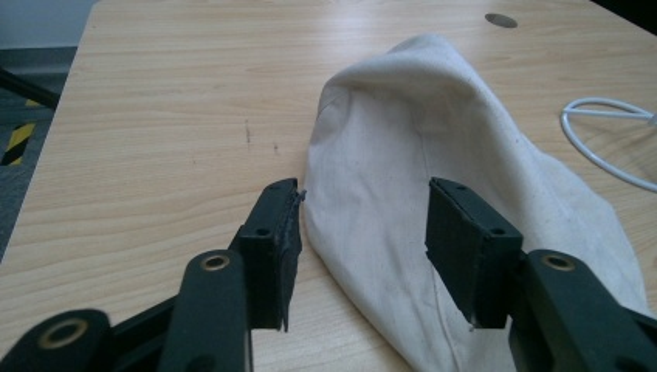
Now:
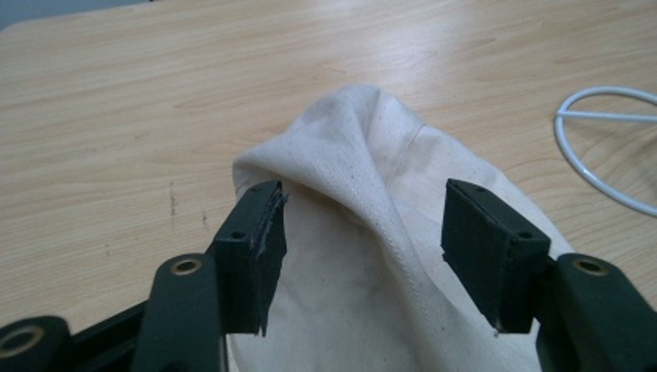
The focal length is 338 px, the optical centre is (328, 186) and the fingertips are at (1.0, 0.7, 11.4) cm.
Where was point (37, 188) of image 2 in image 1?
[132, 111]
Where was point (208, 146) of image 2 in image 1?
[276, 99]
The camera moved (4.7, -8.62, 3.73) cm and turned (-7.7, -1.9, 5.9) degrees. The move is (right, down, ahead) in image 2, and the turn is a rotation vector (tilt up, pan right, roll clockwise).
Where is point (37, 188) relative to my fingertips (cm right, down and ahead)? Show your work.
Same point in image 1: (132, 111)
Lens distortion: small
Without the rotation = (132, 111) rotated by (7.7, 1.9, -5.9) degrees = (131, 84)
Parallax in y = 84 − 188 = -104 px
Pixels from centre = 84 − 186 = -102 px
Depth = (focal length × move down − pixels from centre × move ahead) / parallax = (338 × (-8.62) − (-102) × 3.73) / (-104) = (-2913.56 − (-380.46)) / (-104) = -2533.1 / (-104) = 24.4 cm
Right of the camera ≈ -21.3 cm
Down from the camera ≈ 0.2 cm
Offset = (right, down, depth) − fingertips = (-21.3, 0.2, 24.4) − (1.0, 0.7, 11.4) = (-22.3, -0.5, 13.0) cm
Between the fingers? no
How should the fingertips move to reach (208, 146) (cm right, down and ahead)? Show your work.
Same point in image 1: (276, 99)
Lens distortion: small
Without the rotation = (276, 99) rotated by (7.7, 1.9, -5.9) degrees = (274, 55)
Parallax in y = 55 − 146 = -91 px
Pixels from centre = 55 − 186 = -131 px
Depth = (focal length × move down − pixels from centre × move ahead) / parallax = (338 × (-8.62) − (-131) × 3.73) / (-91) = (-2913.56 − (-488.63)) / (-91) = -2424.93 / (-91) = 26.6 cm
Right of the camera = (x − centre x) × depth / focal length = (208 − 328) × 26.6 / 338 = -9.4 cm
Down from the camera = (y − centre y) × depth / focal length = (146 − 186) × 26.6 / 338 = -3.1 cm
Offset = (right, down, depth) − fingertips = (-9.4, -3.1, 26.6) − (1.0, 0.7, 11.4) = (-10.4, -3.8, 15.2) cm
Between the fingers? no
